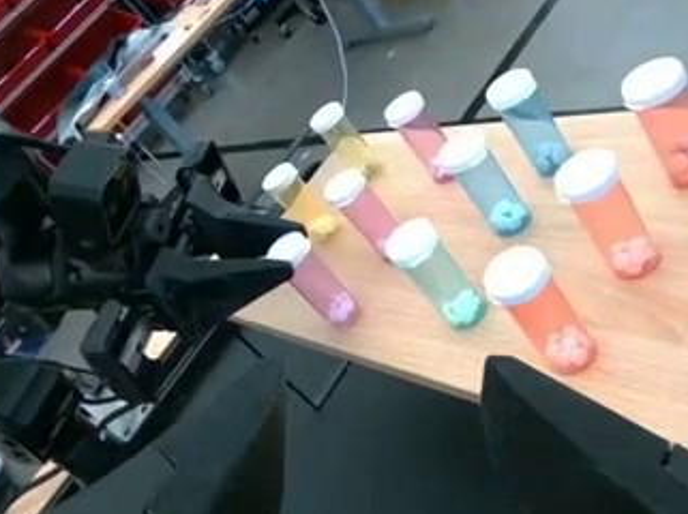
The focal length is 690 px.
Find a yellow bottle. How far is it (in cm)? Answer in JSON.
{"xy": [328, 123], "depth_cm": 51.2}
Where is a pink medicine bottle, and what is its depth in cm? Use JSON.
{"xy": [659, 97], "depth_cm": 30.4}
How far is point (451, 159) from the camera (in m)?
0.37
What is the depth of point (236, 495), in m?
0.07
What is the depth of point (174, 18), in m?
2.86
